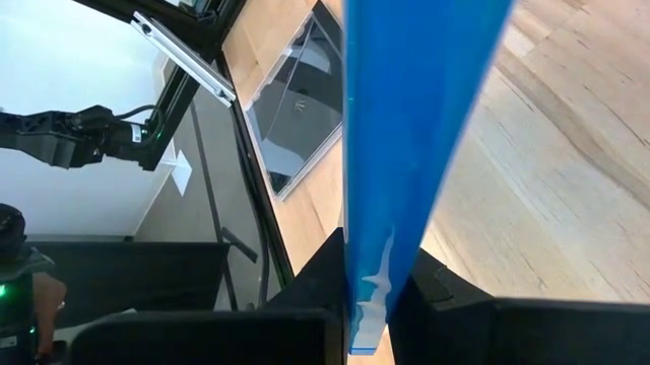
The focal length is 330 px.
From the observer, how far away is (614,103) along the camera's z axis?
146mm

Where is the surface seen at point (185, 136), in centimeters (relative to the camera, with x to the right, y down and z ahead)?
(-123.7, -40.0, 279.3)

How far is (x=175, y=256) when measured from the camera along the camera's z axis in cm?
185.9

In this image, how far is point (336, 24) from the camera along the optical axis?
0.914ft

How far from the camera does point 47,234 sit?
2.96 meters

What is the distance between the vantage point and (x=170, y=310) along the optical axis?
6.165 feet

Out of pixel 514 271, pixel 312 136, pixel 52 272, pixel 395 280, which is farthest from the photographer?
pixel 52 272

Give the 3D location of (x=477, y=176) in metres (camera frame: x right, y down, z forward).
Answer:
(0.083, -0.004, 0.185)

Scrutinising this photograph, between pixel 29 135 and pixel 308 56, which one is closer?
pixel 308 56

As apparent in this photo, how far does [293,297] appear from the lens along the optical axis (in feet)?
0.20

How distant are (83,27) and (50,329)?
3.45 m

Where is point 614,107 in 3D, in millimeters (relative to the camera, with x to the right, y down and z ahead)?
(127, -34, 146)

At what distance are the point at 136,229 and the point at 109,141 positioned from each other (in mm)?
3338

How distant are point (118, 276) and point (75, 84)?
1.95 meters

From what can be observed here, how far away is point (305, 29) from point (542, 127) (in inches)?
9.00

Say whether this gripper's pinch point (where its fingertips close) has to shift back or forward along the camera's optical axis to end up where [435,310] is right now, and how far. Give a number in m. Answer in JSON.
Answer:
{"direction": "back", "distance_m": 0.053}

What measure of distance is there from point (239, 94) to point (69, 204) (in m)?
3.23

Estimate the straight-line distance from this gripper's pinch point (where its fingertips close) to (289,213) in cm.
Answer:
19.8

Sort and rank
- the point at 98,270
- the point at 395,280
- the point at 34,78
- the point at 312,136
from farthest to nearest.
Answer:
the point at 34,78
the point at 98,270
the point at 312,136
the point at 395,280

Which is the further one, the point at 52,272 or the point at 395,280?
the point at 52,272

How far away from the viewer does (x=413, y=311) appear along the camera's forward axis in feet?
0.21

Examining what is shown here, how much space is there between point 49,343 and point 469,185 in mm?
529

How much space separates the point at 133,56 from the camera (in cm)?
317.8

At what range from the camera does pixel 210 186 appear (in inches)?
92.47

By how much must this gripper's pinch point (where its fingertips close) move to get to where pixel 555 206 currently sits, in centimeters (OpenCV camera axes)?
(9.7, -0.7, 4.8)

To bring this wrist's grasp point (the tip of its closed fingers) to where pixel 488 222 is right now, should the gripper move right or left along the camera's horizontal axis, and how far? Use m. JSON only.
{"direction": "right", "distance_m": 0.075}

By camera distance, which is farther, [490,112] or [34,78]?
[34,78]
